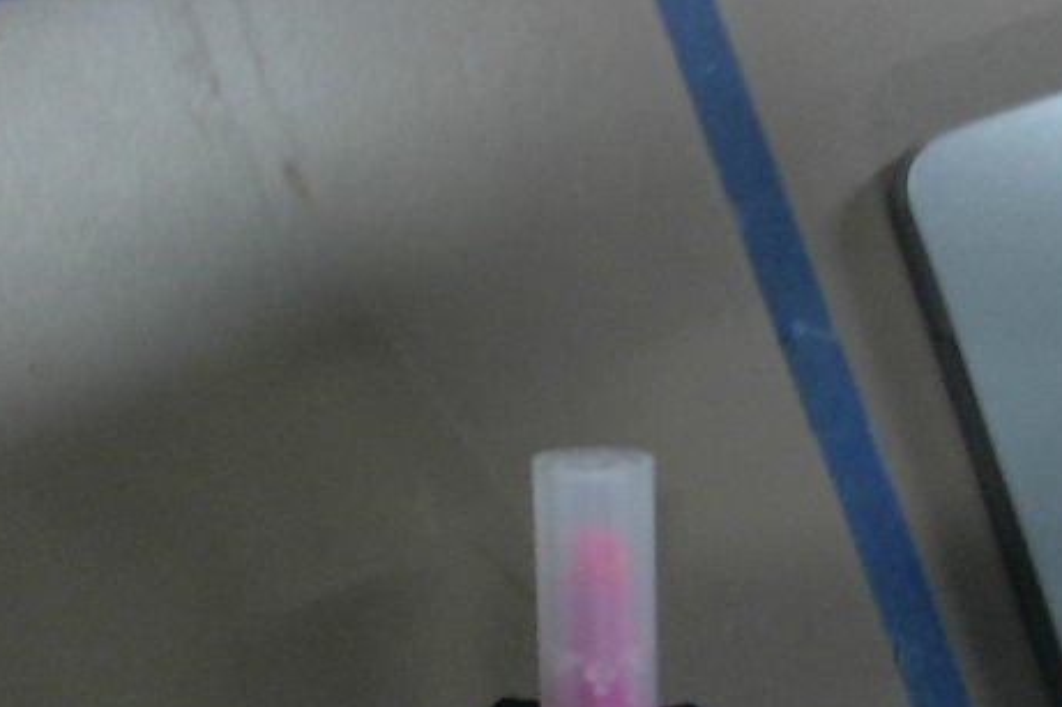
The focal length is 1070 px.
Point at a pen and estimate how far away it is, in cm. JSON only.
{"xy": [593, 491], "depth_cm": 13.5}
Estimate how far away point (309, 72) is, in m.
0.18
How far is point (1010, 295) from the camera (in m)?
0.18
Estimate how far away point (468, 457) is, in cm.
18.3
